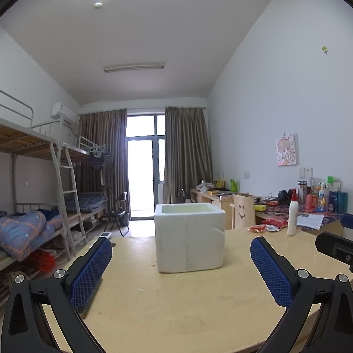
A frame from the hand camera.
Along the optical axis, point (x=196, y=115) is offset behind the round wooden table at pixel (x=168, y=304) by 3.78 m.
The round wooden table at pixel (x=168, y=304) and the white foam box at pixel (x=190, y=236) sit about 0.17 m from each other.
In camera coordinates, point (x=127, y=163) has a depth of 3.84 m.
From point (x=72, y=81) to point (x=127, y=163) it is 2.38 m.
The estimated depth of point (x=72, y=81) from the camera is 2.67 m.
Point (x=100, y=247) and the white foam box at pixel (x=190, y=236) differ in depth, and the closer of them is point (x=100, y=247).
From the lens, point (x=140, y=222) is about 3.67 m away.
